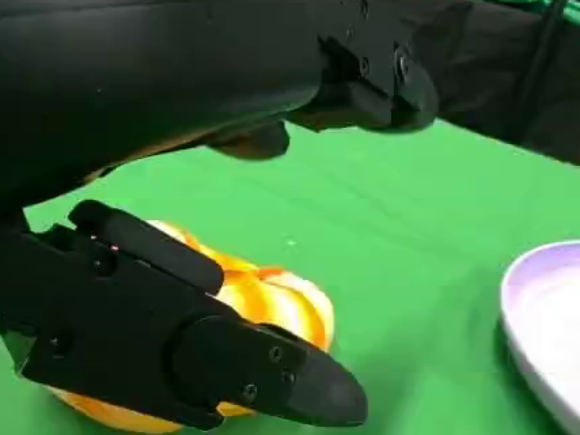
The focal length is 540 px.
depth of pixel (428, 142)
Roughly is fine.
Relative to the camera, pixel (428, 142) sits at a depth of 468 mm.
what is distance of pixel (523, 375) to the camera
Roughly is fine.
The camera's distance to pixel (523, 375) comes out to 201 mm.
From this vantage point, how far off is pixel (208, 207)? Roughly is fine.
The distance between the lens and pixel (208, 207) is 314 mm.
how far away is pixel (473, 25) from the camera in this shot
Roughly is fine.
Along the camera's viewing axis, pixel (473, 25) is 857 mm out.
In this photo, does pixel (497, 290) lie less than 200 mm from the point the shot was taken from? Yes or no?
no
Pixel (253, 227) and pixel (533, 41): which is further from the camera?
Seen from the camera, of pixel (253, 227) and pixel (533, 41) the further one is pixel (533, 41).
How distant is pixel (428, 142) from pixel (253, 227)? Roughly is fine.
Straight-line distance, pixel (253, 227) to pixel (428, 142): 232 mm.
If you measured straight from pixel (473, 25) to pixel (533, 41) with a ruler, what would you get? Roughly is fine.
distance from pixel (473, 25) to pixel (533, 41) is roughly 98 mm
